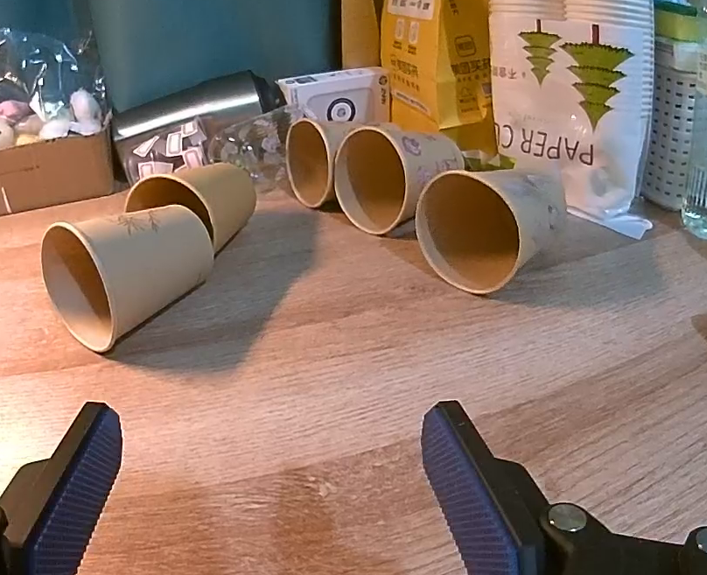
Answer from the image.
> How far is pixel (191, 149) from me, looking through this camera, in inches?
Roughly 17 in from the viewpoint.
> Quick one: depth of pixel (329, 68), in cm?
Pixel (329, 68) sits about 57 cm away.
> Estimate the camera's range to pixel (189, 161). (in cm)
Estimated at 44 cm.
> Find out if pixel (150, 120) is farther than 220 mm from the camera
yes
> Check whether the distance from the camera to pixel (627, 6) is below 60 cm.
yes
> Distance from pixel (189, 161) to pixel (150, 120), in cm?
Best guess: 8 cm.
